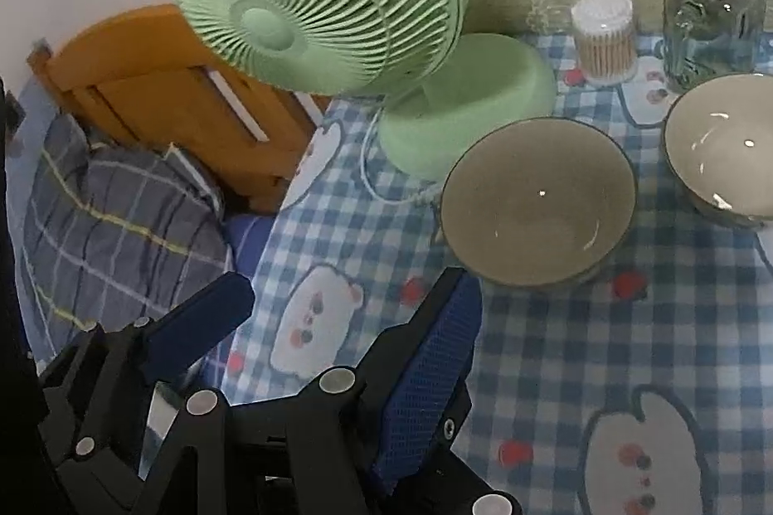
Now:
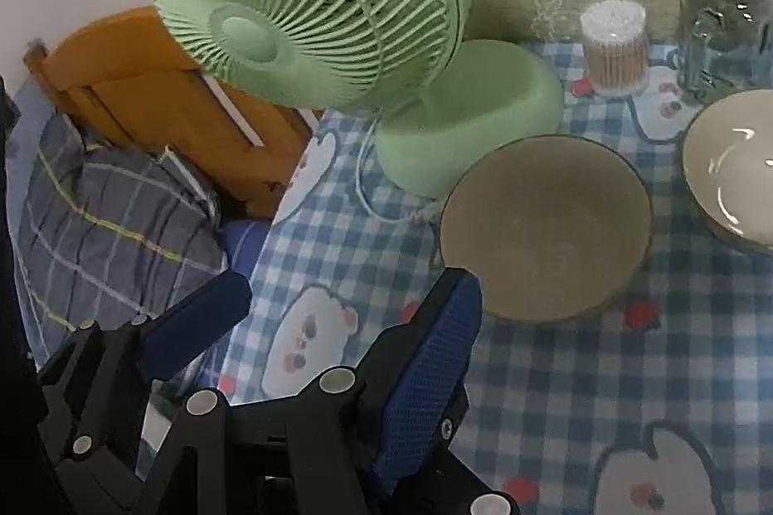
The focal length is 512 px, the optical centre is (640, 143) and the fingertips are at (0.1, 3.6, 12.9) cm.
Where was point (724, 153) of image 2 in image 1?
[705, 134]
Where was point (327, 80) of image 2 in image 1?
[337, 66]
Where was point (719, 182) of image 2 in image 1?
[701, 162]
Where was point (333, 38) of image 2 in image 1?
[345, 27]
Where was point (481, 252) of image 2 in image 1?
[479, 229]
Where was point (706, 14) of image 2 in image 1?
[687, 5]
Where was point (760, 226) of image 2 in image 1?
[740, 202]
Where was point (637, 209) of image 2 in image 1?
[624, 187]
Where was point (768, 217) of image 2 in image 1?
[748, 194]
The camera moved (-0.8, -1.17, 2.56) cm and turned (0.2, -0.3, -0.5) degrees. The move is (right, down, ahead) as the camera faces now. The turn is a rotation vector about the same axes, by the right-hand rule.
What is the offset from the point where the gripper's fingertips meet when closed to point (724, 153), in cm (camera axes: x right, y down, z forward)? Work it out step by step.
Match in image 1: (705, 134)
Lens distortion: small
Without the rotation = (705, 134) rotated by (-0.2, 0.3, 0.5) degrees = (708, 136)
Disparity in y = 136 - 153 = -17 px
Pixels from centre = 136 - 143 = -7 px
Depth = (focal length * move down - pixels from centre * move ahead) / disparity = (512 * (-1.17) - (-7) * 2.56) / (-17) = (-599.04 - (-17.92)) / (-17) = -581.12 / (-17) = 34.2 cm
Right of the camera = (x - centre x) * depth / focal length = (724 - 640) * 34.2 / 512 = 5.6 cm
Down from the camera = (y - centre y) * depth / focal length = (153 - 143) * 34.2 / 512 = 0.7 cm
From the fingertips = (right, down, depth) - fingertips = (5.6, 0.7, 34.2) - (0.1, 3.6, 12.9) = (5.5, -2.9, 21.3) cm
Between the fingers? no
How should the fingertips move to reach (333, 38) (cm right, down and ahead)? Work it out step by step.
Match in image 1: (345, 27)
Lens distortion: noticeable, but triangulation still works here
Without the rotation = (345, 27) rotated by (-0.2, 0.3, 0.5) degrees = (350, 27)
Disparity in x = 350 - 333 = 17 px
Pixels from centre = 350 - 640 = -290 px
Depth = (focal length * move right - pixels from centre * move ahead) / disparity = (512 * (-0.8) - (-290) * 2.56) / 17 = (-409.6 - (-742.4)) / 17 = 332.8 / 17 = 19.6 cm
Right of the camera ≈ -13.8 cm
Down from the camera ≈ -4.7 cm
From the fingertips = (right, down, depth) - fingertips = (-13.8, -4.7, 19.6) - (0.1, 3.6, 12.9) = (-13.9, -8.3, 6.7) cm
Between the fingers? no
